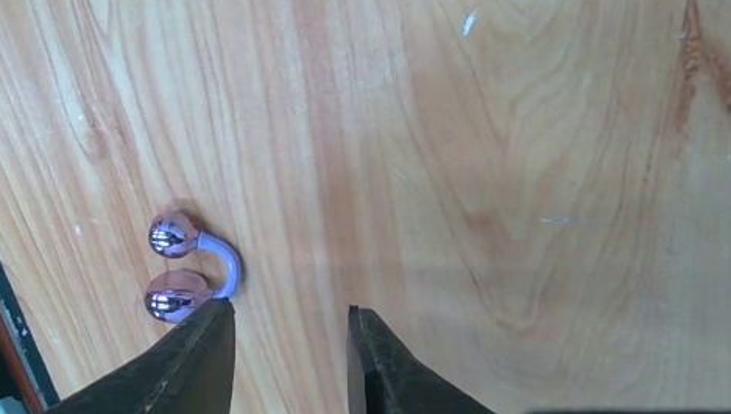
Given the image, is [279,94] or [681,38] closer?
[681,38]

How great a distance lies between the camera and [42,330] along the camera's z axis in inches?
8.72

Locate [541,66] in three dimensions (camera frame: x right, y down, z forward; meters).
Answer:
(0.034, -0.027, 0.135)

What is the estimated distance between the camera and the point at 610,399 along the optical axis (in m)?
0.162

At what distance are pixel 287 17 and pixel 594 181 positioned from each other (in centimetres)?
7.4

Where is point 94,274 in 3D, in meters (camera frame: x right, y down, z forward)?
(-0.084, 0.021, 0.201)

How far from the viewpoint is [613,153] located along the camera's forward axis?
0.138m

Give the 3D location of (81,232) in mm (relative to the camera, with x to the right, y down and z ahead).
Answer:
(-86, 8, 195)

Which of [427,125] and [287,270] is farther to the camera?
[287,270]

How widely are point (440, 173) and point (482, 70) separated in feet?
0.081

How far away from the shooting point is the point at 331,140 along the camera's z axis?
0.156m

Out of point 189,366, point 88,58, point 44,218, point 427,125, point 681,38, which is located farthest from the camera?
point 44,218

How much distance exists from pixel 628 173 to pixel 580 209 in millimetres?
12

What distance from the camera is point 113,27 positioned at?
162mm

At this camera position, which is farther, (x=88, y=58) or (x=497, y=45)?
(x=88, y=58)

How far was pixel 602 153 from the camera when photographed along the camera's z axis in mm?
138

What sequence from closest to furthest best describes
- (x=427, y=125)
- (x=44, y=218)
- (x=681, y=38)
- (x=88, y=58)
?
(x=681, y=38) → (x=427, y=125) → (x=88, y=58) → (x=44, y=218)

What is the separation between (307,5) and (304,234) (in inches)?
2.21

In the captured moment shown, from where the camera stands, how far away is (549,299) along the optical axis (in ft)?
0.512

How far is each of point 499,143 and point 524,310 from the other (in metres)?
0.041

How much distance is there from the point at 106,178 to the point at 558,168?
0.119 m

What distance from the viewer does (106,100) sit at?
0.171 m

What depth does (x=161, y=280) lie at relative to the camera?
0.605 feet
